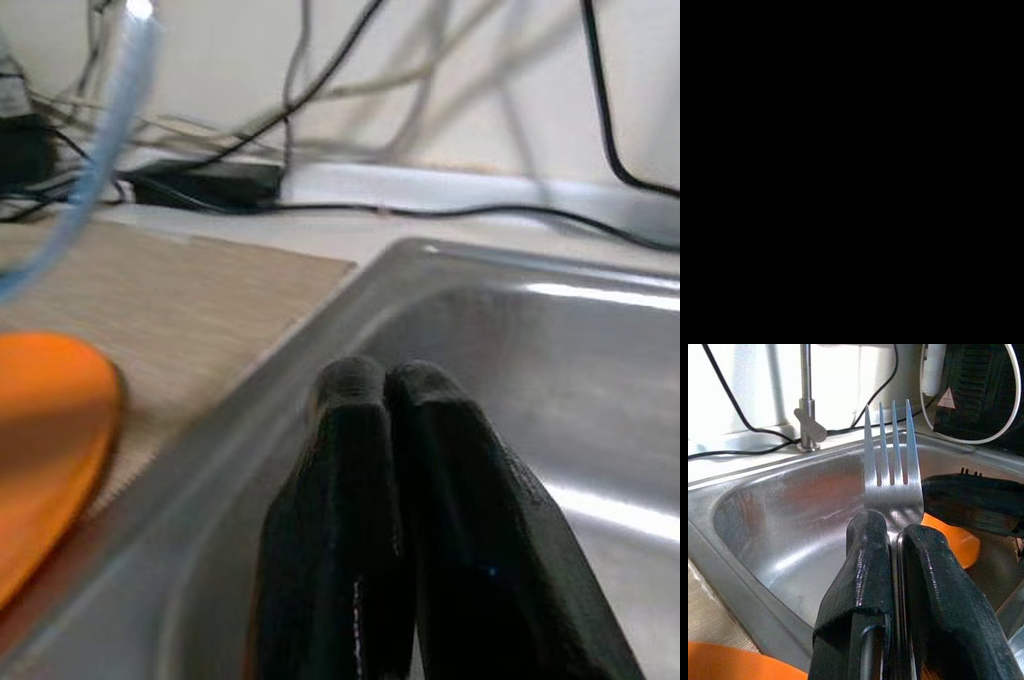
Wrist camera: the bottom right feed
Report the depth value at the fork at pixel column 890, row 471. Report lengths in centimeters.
Around 13.0cm

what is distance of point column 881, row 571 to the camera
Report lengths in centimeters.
Around 7.0cm

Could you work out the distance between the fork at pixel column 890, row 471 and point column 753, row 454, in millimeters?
Around 432mm

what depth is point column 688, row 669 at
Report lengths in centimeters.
Around 16.7cm

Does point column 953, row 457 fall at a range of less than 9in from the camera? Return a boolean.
False

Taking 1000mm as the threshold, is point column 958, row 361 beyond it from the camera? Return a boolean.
False

